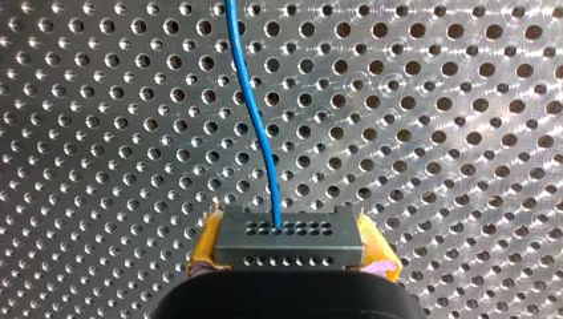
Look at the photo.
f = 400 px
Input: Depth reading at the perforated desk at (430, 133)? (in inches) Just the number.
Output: 9.4
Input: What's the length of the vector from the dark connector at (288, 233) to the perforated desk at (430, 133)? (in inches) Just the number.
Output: 5.8
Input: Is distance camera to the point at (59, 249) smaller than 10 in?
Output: No
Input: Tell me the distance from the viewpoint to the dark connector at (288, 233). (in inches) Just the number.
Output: 4.9
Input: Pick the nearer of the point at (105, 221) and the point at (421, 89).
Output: point at (421, 89)
